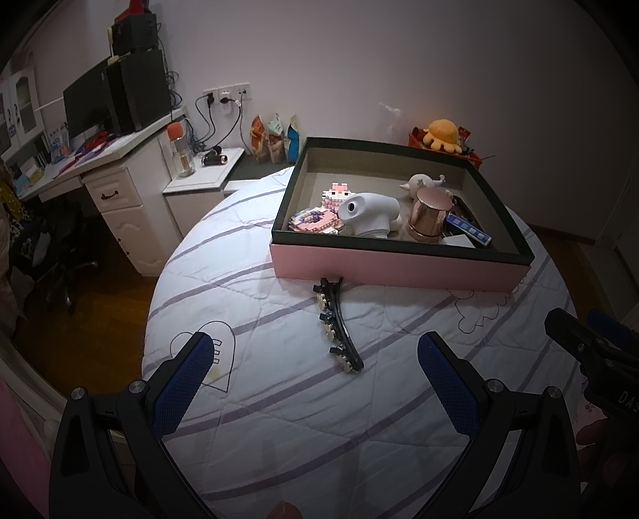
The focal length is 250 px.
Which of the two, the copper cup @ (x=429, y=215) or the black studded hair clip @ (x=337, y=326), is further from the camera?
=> The copper cup.
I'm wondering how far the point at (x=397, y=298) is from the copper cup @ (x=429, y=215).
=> Around 101 mm.
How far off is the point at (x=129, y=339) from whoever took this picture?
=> Around 929 mm.
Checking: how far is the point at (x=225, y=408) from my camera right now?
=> Around 159 mm.
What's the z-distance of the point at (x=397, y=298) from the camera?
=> Around 231 mm.
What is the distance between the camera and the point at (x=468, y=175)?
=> Around 339 mm.
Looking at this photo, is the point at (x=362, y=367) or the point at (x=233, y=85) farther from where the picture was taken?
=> The point at (x=233, y=85).
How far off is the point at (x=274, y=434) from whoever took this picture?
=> Around 148 mm.
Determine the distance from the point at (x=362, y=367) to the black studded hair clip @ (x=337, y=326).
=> Around 41 mm.
